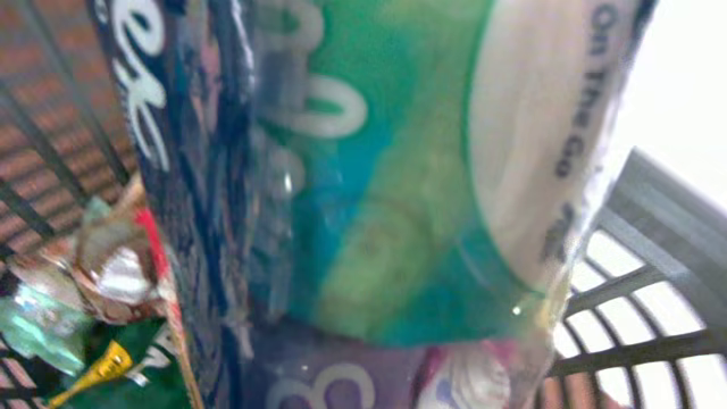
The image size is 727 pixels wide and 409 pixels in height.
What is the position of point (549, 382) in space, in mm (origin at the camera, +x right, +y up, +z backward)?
(122, -115, -236)

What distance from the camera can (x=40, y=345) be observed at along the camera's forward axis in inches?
9.93

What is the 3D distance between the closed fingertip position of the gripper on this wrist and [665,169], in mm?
164

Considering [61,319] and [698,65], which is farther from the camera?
[61,319]

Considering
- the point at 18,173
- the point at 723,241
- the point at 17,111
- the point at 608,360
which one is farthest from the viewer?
the point at 18,173

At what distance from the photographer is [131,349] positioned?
25.8 centimetres

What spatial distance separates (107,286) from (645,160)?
0.326m

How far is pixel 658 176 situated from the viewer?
6.47 inches

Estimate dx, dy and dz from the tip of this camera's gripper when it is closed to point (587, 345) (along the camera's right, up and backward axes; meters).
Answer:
(0.137, -0.050, -0.125)

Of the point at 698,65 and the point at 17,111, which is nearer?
the point at 698,65

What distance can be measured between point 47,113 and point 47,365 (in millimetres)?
172

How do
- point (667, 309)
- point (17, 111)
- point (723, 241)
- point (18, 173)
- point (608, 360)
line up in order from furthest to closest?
point (18, 173) → point (17, 111) → point (608, 360) → point (667, 309) → point (723, 241)

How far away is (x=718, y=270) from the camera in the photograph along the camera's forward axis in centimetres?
15.7

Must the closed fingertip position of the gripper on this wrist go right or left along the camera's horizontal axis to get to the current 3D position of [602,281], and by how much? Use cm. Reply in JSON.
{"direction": "right", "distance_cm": 13.1}

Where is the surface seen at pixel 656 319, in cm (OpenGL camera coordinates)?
(14.9, -5.8, -18.4)

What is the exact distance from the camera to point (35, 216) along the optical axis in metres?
0.280

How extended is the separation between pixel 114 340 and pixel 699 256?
34.8cm

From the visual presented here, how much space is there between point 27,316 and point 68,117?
141 mm

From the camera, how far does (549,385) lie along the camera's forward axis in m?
0.236

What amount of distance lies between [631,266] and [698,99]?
0.351 feet

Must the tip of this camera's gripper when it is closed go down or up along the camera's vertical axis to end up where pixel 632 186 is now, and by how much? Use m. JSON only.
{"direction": "up", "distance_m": 0.043}

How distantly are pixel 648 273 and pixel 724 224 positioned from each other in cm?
3.6

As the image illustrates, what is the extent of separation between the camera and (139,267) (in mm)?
255

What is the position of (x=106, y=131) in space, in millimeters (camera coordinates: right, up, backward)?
(-195, 56, -281)

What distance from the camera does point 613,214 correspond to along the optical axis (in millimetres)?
175

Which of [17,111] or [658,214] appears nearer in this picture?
[658,214]

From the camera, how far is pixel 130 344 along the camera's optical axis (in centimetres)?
26.0
